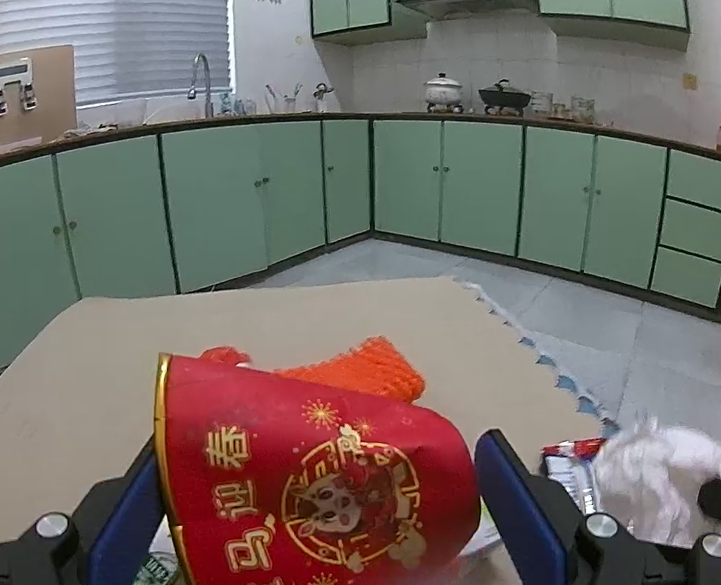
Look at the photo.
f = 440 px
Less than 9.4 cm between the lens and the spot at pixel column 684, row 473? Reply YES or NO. NO.
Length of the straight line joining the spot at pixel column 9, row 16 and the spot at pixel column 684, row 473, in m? Approximately 2.392 m.
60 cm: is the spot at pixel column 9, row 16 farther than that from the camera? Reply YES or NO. YES.
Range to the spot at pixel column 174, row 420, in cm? Approximately 9.3 cm.
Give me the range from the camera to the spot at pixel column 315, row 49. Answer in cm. Approximately 273.3 cm.
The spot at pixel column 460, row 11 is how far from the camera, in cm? Approximately 234.8 cm.
